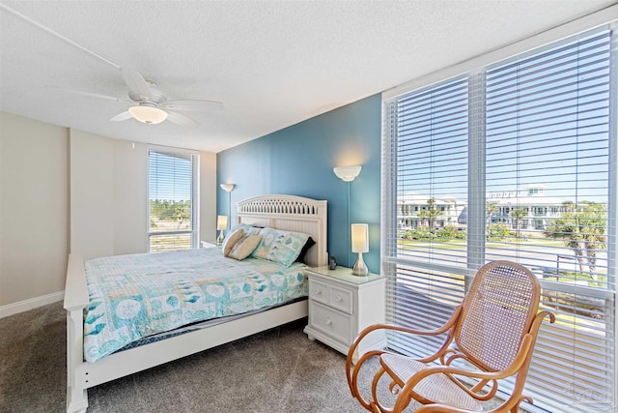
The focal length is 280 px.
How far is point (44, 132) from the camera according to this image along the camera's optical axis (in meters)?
3.84

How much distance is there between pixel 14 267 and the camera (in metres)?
3.60

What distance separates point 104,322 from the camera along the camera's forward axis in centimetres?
190

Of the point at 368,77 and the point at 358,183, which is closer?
the point at 368,77

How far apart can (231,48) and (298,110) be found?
1.43 m

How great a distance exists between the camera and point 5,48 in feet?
6.67

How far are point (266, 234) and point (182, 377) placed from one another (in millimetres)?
1756

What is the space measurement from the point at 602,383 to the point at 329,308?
185cm

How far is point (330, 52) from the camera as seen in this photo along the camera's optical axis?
2.09 meters

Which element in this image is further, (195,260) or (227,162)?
(227,162)

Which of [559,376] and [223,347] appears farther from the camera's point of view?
[223,347]

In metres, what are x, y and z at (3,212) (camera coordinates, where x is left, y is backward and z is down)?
(3.78, -3.49, 0.07)

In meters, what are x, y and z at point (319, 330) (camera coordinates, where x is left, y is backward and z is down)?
(-0.10, -2.80, 1.23)

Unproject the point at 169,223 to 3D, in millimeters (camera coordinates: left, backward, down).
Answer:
(2641, -5332, 329)

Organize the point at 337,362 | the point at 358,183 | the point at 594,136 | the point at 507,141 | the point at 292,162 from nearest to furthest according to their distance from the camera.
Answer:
the point at 594,136, the point at 507,141, the point at 337,362, the point at 358,183, the point at 292,162

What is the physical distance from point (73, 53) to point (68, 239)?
313 centimetres

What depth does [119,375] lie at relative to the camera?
1985 mm

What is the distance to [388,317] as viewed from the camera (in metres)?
2.76

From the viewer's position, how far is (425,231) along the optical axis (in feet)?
8.30

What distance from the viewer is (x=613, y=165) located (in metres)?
1.63

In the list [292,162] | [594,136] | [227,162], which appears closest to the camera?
[594,136]

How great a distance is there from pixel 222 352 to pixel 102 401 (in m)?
0.92

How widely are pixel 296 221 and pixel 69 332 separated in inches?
93.5
